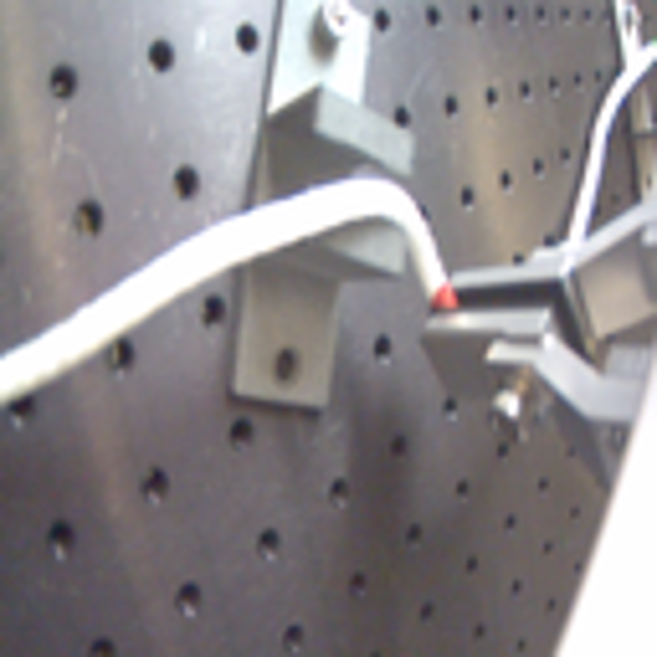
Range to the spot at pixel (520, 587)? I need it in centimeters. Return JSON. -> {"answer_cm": 21.5}
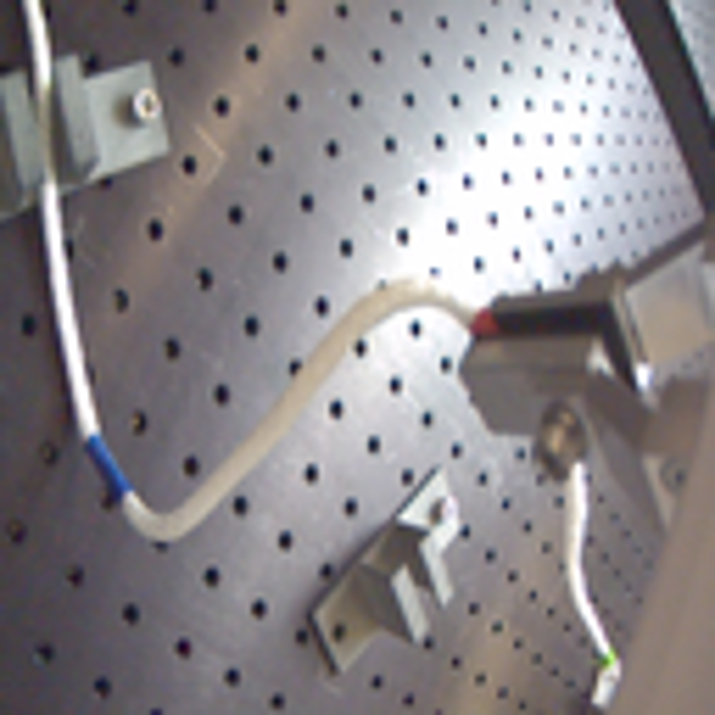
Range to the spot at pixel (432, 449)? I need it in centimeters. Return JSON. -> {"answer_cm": 29.2}
